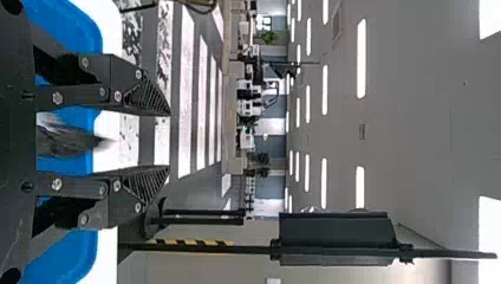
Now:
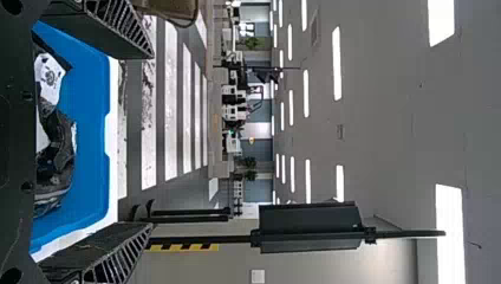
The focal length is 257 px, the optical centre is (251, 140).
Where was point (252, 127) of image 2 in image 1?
[266, 122]
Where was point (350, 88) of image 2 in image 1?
[376, 85]
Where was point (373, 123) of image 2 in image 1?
[402, 124]
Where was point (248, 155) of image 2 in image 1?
[261, 151]
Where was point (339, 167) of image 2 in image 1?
[360, 169]
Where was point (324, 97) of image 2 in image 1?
[345, 94]
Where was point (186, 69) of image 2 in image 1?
[202, 62]
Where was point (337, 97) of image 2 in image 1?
[360, 94]
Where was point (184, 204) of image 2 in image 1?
[197, 201]
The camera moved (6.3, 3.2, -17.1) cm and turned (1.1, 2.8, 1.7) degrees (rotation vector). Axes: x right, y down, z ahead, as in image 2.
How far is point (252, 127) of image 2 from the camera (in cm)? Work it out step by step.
Same point in image 1: (266, 122)
Lens distortion: small
Corrected for the turn = (266, 122) rotated by (-1.1, -2.8, -1.7) degrees = (253, 127)
Parallax in x = 253 - 252 = 1 px, too small to triangulate
Depth by eye: about 1124.3 cm
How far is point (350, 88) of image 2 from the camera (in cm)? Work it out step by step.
Same point in image 1: (376, 85)
Lens distortion: small
Corrected for the turn = (376, 85) rotated by (-1.1, -2.8, -1.7) degrees = (359, 88)
Parallax in x = 359 - 350 = 9 px, too small to triangulate
Depth by eye: about 379.8 cm
